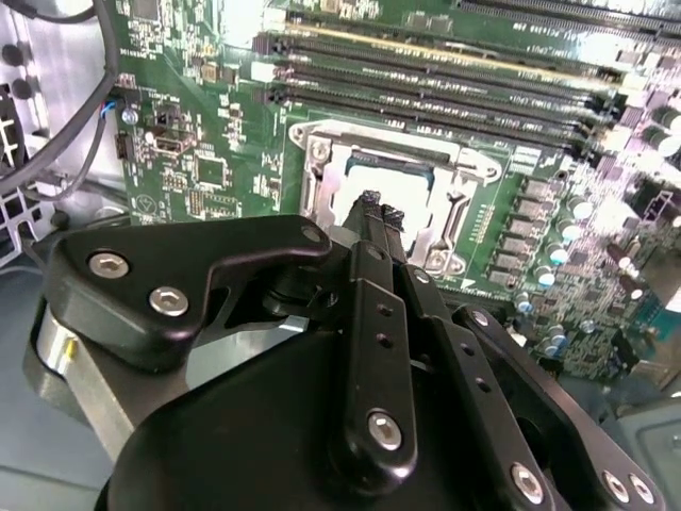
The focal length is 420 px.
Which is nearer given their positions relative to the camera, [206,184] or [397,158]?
[397,158]

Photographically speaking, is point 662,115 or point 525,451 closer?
point 525,451

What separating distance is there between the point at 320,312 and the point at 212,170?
0.465 ft

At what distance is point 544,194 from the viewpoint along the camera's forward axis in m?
0.195

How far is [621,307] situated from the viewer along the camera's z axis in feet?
0.747

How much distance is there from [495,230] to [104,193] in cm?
22.8

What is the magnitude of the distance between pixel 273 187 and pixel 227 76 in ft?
0.190

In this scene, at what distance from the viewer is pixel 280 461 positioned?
0.194ft

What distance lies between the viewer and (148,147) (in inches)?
8.73

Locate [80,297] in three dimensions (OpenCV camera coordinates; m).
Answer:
(-0.041, 0.007, 0.067)

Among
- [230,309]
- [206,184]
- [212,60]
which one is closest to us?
[230,309]

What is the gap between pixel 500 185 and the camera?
0.203 m

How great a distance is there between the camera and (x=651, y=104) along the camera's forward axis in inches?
6.88

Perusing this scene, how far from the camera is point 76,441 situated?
0.188 metres

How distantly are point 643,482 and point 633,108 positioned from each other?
14.0 cm

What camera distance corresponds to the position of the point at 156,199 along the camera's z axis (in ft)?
0.783

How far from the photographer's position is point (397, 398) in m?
0.069

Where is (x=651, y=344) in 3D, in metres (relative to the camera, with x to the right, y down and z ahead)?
(0.170, 0.049, 0.226)

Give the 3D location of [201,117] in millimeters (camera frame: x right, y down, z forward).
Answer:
(-68, -67, 208)

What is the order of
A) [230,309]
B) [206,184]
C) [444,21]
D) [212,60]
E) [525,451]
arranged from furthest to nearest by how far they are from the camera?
[206,184], [212,60], [444,21], [230,309], [525,451]

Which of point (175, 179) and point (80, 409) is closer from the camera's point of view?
point (80, 409)

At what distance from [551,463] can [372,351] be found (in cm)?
4.7

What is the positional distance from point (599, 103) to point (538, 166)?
0.035m
